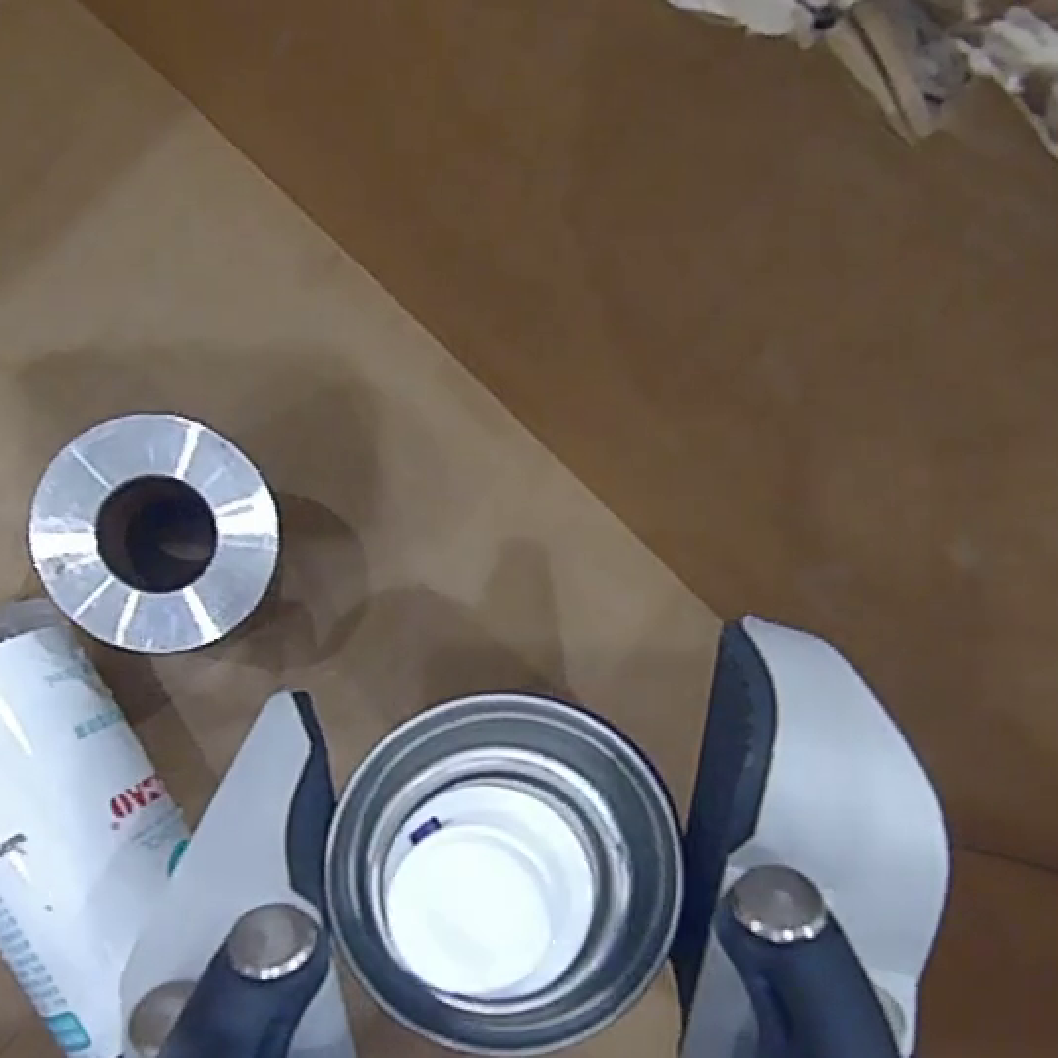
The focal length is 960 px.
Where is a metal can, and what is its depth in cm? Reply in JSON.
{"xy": [500, 891], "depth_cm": 10.3}
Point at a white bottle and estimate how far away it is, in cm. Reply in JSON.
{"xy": [20, 767], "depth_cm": 17.0}
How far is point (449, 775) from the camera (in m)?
0.109
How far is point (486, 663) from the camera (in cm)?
22.1
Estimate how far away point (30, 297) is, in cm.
19.6
